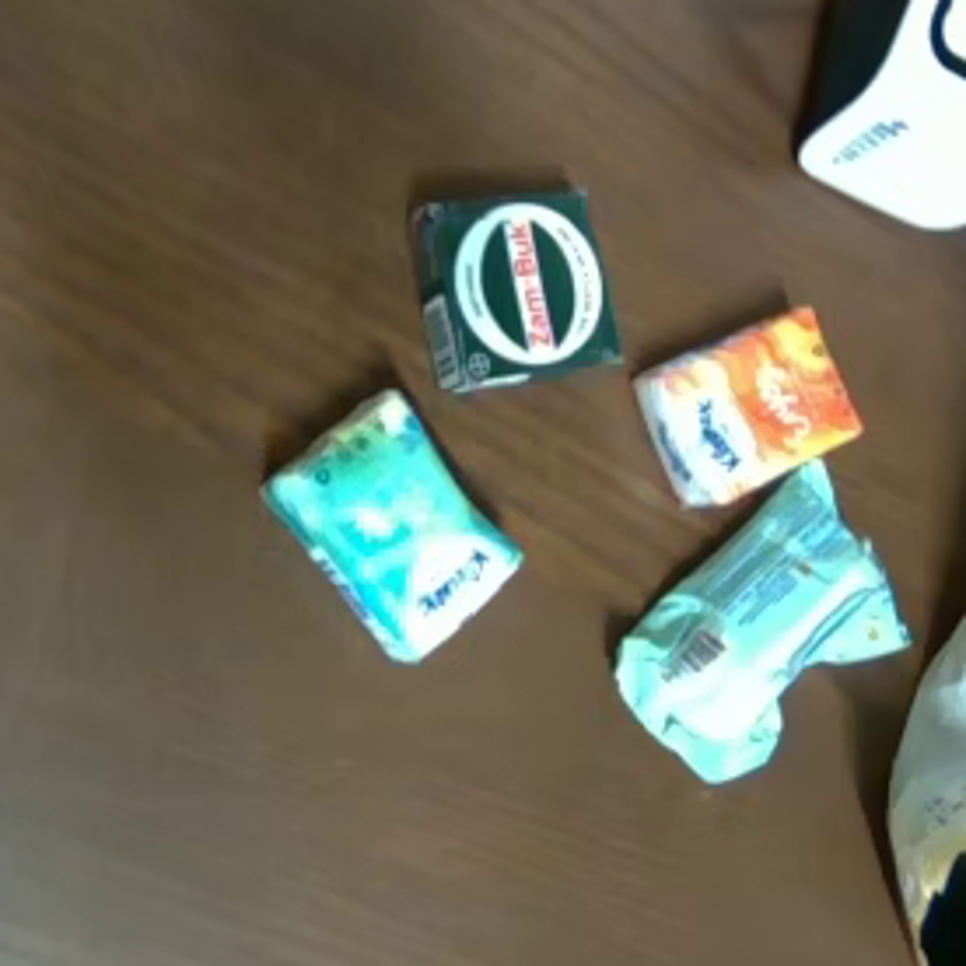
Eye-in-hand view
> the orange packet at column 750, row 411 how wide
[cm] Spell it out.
five centimetres
